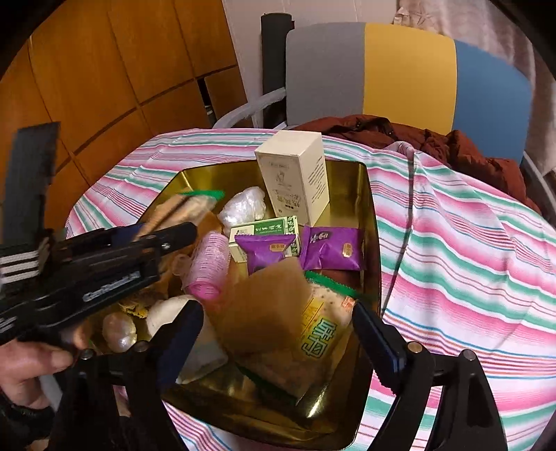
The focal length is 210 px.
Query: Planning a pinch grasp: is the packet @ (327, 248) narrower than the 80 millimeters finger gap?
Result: Yes
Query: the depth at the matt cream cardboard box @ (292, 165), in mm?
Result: Approximately 182 millimeters
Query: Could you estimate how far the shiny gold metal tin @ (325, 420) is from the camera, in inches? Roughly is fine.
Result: Approximately 5 inches
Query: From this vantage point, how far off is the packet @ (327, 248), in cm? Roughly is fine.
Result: Approximately 19 centimeters
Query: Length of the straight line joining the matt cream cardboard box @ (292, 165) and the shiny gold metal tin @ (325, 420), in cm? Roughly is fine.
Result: Approximately 22 centimeters
